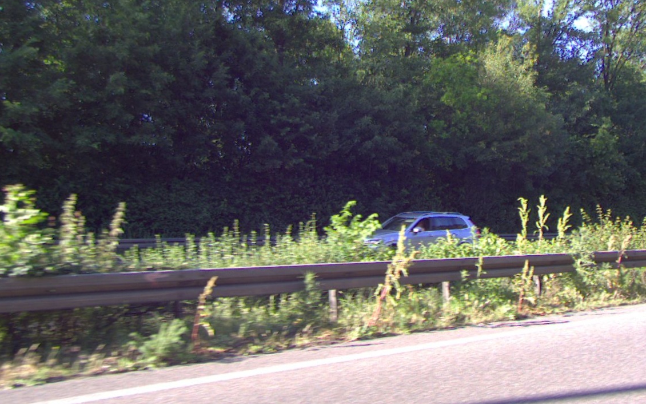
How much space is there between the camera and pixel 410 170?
30.2 metres

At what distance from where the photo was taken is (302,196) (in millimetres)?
26240

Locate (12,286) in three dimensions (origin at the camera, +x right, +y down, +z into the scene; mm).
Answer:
(-2760, 725, 4926)

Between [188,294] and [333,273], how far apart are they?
71.8 inches

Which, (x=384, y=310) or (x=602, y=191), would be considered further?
(x=602, y=191)

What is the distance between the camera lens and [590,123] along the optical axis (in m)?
41.2

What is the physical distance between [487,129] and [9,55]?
22460mm

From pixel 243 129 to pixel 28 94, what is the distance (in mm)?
8474

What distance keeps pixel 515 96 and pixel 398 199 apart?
8.26 metres

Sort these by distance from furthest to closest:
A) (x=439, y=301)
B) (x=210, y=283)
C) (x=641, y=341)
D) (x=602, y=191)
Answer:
1. (x=602, y=191)
2. (x=439, y=301)
3. (x=641, y=341)
4. (x=210, y=283)

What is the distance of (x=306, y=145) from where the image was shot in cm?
2613

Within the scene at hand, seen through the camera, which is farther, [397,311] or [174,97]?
[174,97]

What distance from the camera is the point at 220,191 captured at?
24.3 meters

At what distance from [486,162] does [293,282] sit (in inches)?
1032

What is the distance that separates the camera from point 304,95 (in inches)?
1059

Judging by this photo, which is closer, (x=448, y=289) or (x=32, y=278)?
(x=32, y=278)

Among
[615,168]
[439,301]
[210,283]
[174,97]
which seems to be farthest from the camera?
[615,168]

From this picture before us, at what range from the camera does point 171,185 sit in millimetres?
23207

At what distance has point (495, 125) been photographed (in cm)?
2991

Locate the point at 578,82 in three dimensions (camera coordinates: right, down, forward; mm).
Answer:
(20447, -9169, 45663)

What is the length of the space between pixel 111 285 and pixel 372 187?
80.0 ft

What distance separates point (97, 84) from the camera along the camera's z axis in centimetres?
2393

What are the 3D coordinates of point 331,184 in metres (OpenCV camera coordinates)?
(0.38, -0.81, 27.49)
